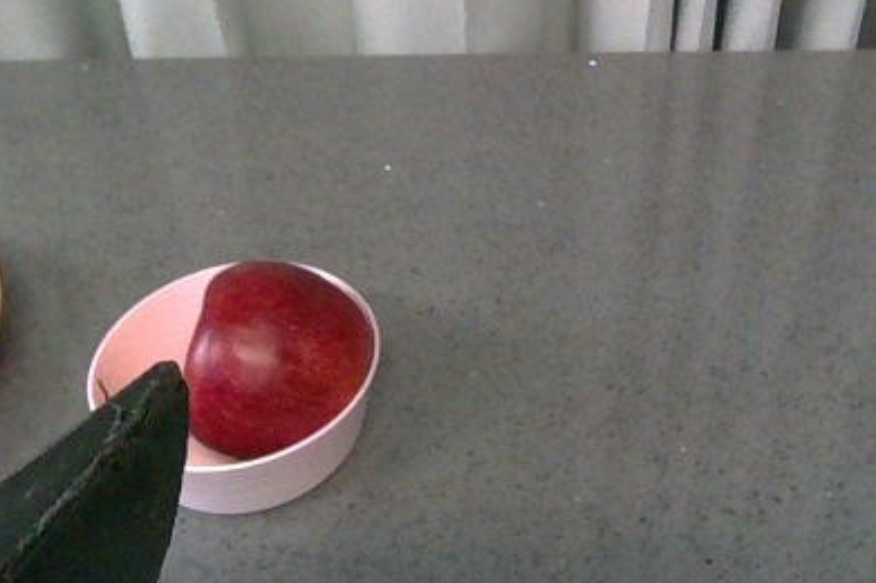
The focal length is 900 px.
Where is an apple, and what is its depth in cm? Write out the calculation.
Location: (281, 350)
Edges: (249, 459), (305, 270)
Span in the image = √((305 - 249)² + (459 - 270)²) = 197 px
Physical span ≈ 7.9 cm
Distance from the camera = focal length × physical span / span in the image = 900 × 7.9 / 197 = 36.1 cm
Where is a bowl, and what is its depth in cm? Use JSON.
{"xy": [155, 328], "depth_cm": 41.8}
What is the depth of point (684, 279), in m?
0.489
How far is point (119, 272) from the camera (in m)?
0.499
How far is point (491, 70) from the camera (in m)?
0.724
